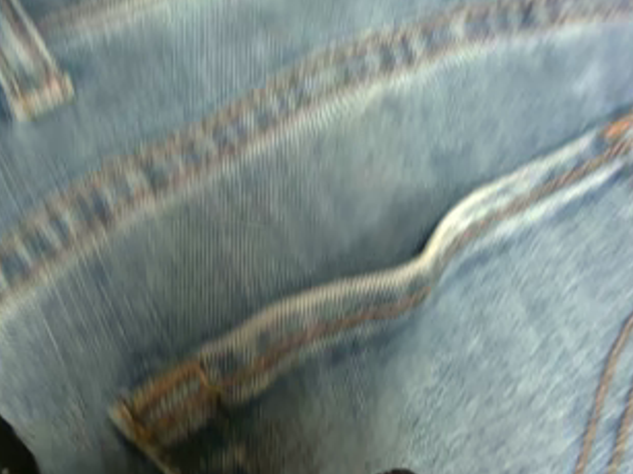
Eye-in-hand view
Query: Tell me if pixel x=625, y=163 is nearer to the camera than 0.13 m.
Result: nope
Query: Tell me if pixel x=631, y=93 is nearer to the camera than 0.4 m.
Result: yep
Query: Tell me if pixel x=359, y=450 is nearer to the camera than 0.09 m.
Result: nope
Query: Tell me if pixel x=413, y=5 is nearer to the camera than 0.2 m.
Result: yep
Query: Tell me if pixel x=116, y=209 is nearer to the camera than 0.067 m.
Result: nope
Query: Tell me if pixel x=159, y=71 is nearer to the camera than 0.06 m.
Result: nope
